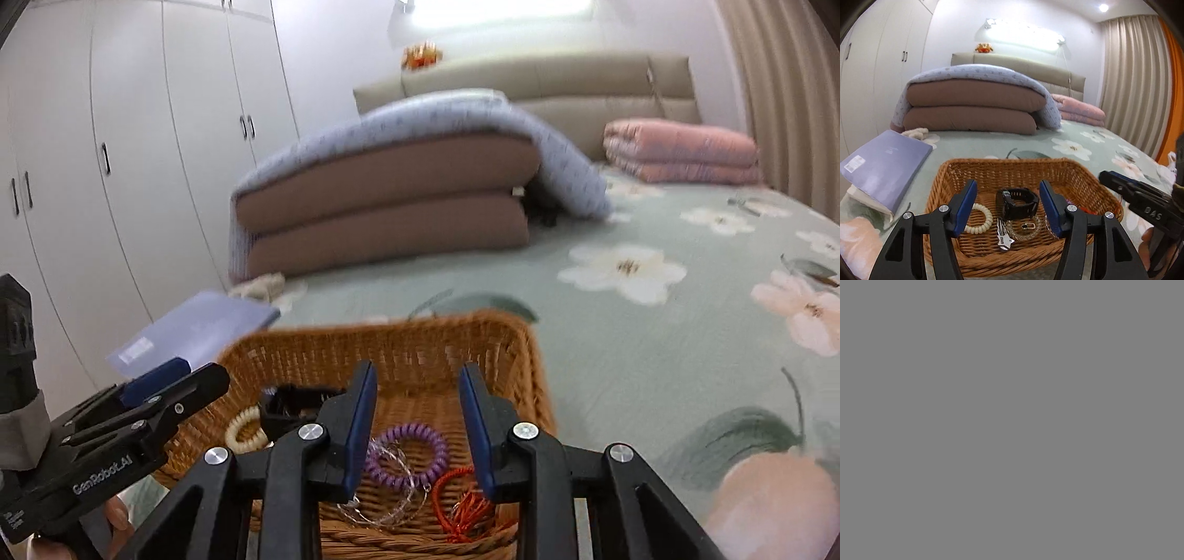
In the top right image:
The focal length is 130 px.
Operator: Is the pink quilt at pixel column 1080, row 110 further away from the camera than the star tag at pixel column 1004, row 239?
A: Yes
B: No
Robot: A: Yes
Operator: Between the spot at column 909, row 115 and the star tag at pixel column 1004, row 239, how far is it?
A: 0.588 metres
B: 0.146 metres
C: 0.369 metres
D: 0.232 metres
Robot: A: 0.588 metres
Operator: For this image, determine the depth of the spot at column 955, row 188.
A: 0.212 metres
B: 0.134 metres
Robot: A: 0.212 metres
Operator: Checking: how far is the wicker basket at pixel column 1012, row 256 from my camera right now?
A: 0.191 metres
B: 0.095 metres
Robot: B: 0.095 metres
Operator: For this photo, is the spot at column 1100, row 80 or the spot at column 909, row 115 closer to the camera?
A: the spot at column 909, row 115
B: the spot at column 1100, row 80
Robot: A: the spot at column 909, row 115
